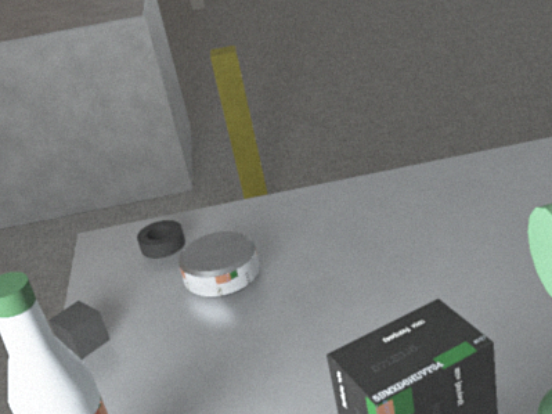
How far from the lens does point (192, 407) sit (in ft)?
2.621

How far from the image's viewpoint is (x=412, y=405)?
1.821ft

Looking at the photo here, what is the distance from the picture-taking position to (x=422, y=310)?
23.96 inches

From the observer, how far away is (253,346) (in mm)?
857
